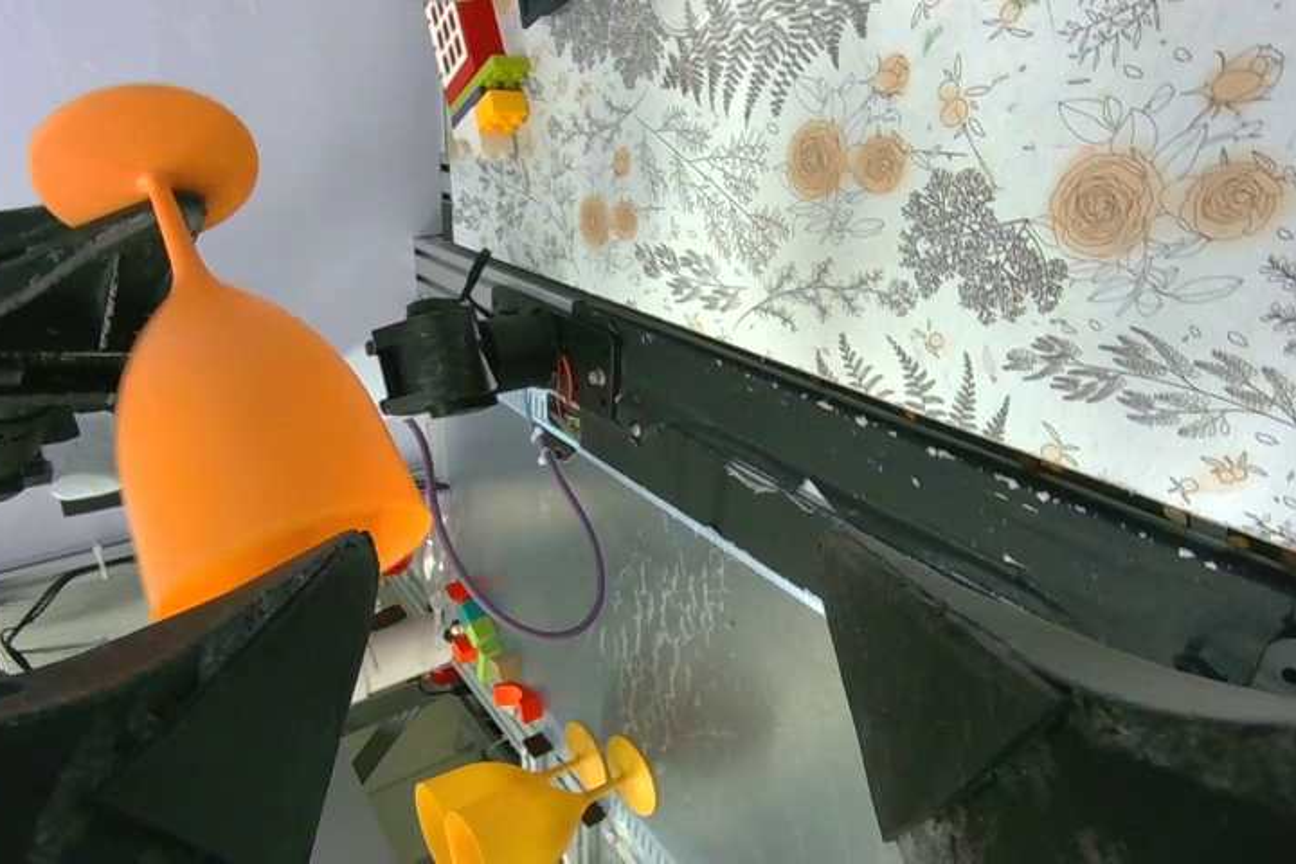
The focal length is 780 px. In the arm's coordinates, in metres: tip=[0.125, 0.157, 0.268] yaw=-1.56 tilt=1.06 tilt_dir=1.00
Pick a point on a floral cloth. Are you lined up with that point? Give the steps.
Floral cloth: pixel (994, 206)
Going straight down, the gripper lands at: (1195, 339)
Offset right in the image ~ -0.086 m
Offset up in the image ~ 0.042 m
Image right, in the arm's axes = (cos(yaw), sin(yaw)) = (cos(-1.56), sin(-1.56)) = (0.011, -1.000)
Image up, in the arm's axes = (-sin(yaw), cos(yaw)) = (1.000, 0.011)
Move = offset right * image right + offset up * image up = -0.086 * (0.011, -1.000) + 0.042 * (1.000, 0.011) = (0.041, 0.086) m
New position = tip + move = (0.125, 0.157) + (0.041, 0.086) = (0.166, 0.243) m
Distance to move = sqrt(0.041**2 + 0.086**2) = 0.095 m
Lined up (within 0.02 m)? 0.095 >= 0.02, so no
